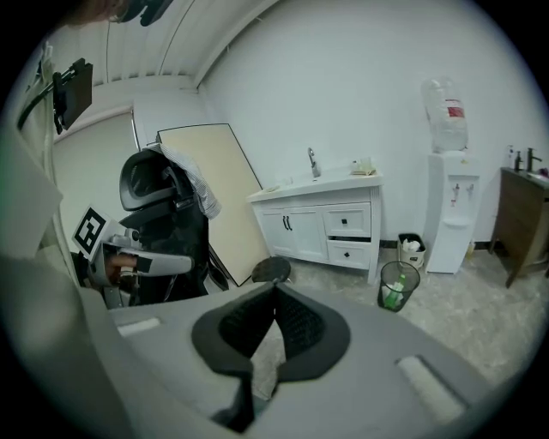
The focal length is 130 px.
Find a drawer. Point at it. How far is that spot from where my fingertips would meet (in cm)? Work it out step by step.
Where the fingertips would meet: pixel (267, 280), depth: about 10.7 cm
Drawer: pixel (344, 219), depth: about 72.3 cm
Forward = object depth - fingertip depth = 72.3 - 10.7 = 61.6 cm
Right of the fingertips: about 42.0 cm
Down from the fingertips: about -4.9 cm
Straight-line distance = sqrt(forward^2 + right^2 + down^2) = sqrt(61.6^2 + 42.0^2 + (-4.9)^2) = 74.7 cm
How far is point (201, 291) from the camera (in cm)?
47.6
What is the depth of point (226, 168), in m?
1.357
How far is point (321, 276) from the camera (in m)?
1.050
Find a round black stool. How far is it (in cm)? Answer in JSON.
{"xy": [273, 268], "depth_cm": 103.6}
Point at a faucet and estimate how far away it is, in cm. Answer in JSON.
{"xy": [311, 153], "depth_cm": 92.5}
